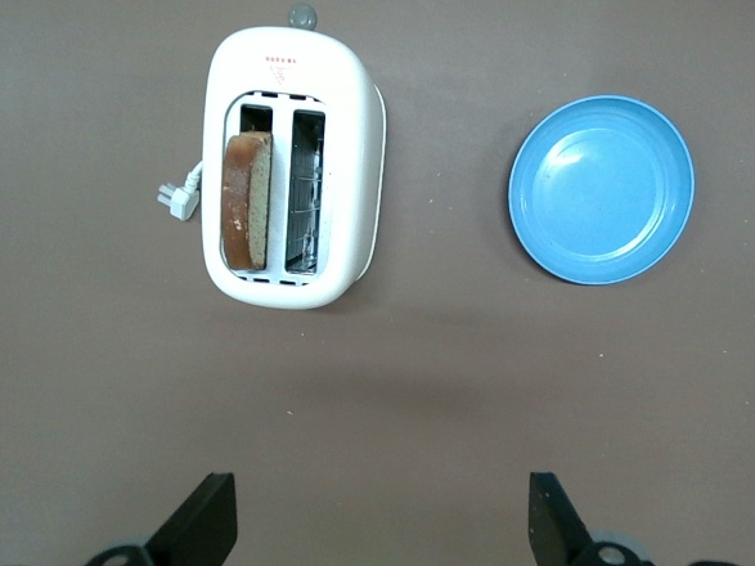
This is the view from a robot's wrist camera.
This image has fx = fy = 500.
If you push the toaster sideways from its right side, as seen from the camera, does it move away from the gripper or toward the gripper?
away from the gripper
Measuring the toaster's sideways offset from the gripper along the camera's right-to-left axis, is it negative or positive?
positive
